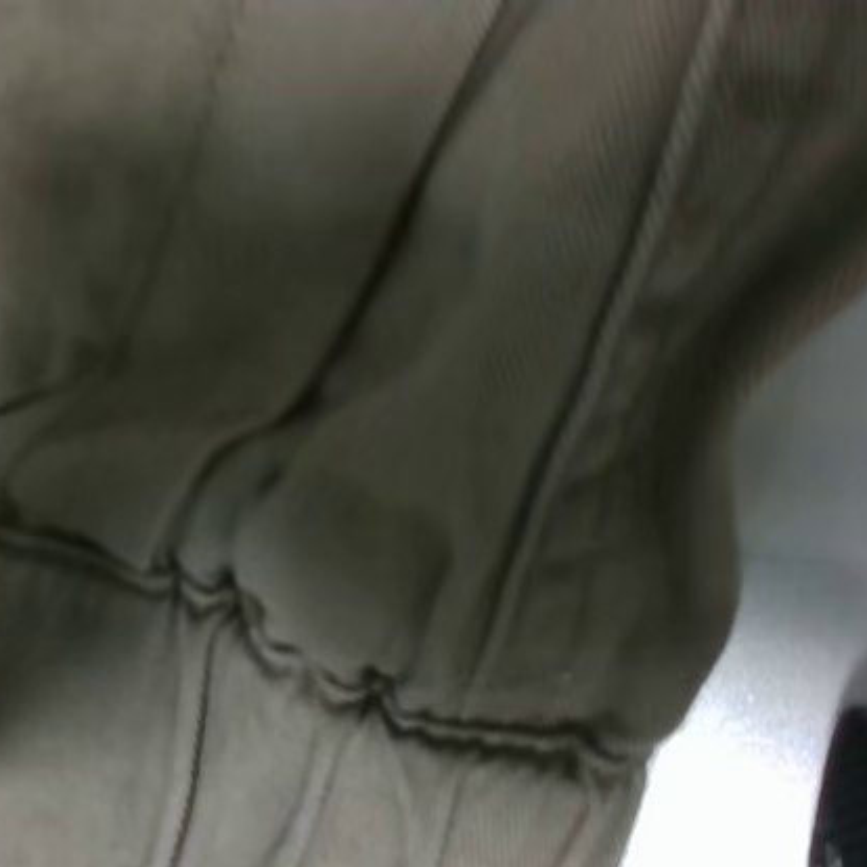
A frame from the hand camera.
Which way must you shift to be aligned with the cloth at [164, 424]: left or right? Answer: left
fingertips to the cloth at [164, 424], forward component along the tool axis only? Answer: ~14 mm
